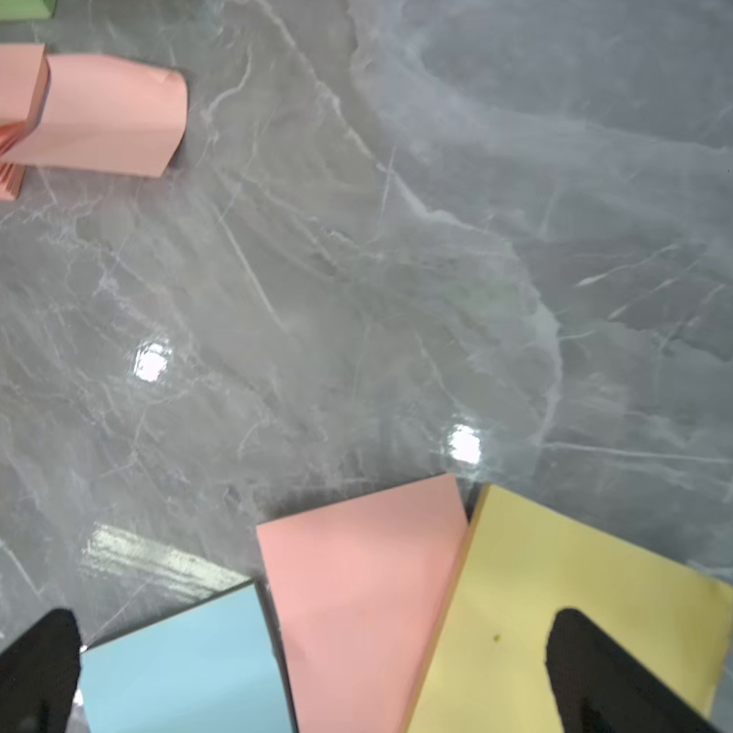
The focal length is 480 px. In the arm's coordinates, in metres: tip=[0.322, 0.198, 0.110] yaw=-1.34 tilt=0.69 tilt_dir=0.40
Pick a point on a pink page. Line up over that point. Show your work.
Pink page: pixel (359, 559)
Going straight down, the gripper lands at: (348, 559)
Offset right in the image: about 0.004 m
Offset up in the image: about 0.000 m
Image right, in the arm's axes = (cos(yaw), sin(yaw)) = (cos(-1.34), sin(-1.34)) = (0.229, -0.973)
Image up, in the arm's axes = (-sin(yaw), cos(yaw)) = (0.973, 0.229)
Move = offset right * image right + offset up * image up = 0.004 * (0.229, -0.973) + 0.000 * (0.973, 0.229) = (0.001, -0.004) m
Goal = tip + move = (0.322, 0.198) + (0.001, -0.004) = (0.323, 0.194) m
Distance to move = sqrt(0.001^2 + (-0.004)^2) = 0.004 m
Lined up before the move (within 0.02 m)? 0.004 < 0.02, so yes
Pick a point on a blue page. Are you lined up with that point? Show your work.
Blue page: pixel (187, 712)
Going straight down, the gripper lands at: (348, 559)
Offset right in the image: about -0.060 m
Offset up in the image: about -0.052 m
Image right, in the arm's axes = (cos(yaw), sin(yaw)) = (cos(-1.34), sin(-1.34)) = (0.229, -0.973)
Image up, in the arm's axes = (-sin(yaw), cos(yaw)) = (0.973, 0.229)
Move = offset right * image right + offset up * image up = -0.060 * (0.229, -0.973) + (-0.052) * (0.973, 0.229) = (-0.064, 0.046) m
Goal = tip + move = (0.322, 0.198) + (-0.064, 0.046) = (0.258, 0.244) m
Distance to move = sqrt((-0.064)^2 + 0.046^2) = 0.079 m
Lined up (within 0.02 m)? 0.079 >= 0.02, so no
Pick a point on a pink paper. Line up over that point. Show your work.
Pink paper: pixel (110, 125)
Going straight down, the gripper lands at: (348, 559)
Offset right in the image: about -0.115 m
Offset up in the image: about 0.183 m
Image right, in the arm's axes = (cos(yaw), sin(yaw)) = (cos(-1.34), sin(-1.34)) = (0.229, -0.973)
Image up, in the arm's axes = (-sin(yaw), cos(yaw)) = (0.973, 0.229)
Move = offset right * image right + offset up * image up = -0.115 * (0.229, -0.973) + 0.183 * (0.973, 0.229) = (0.152, 0.154) m
Goal = tip + move = (0.322, 0.198) + (0.152, 0.154) = (0.474, 0.352) m
Distance to move = sqrt(0.152^2 + 0.154^2) = 0.216 m
Lined up before the move (within 0.02 m)? 0.216 >= 0.02, so no
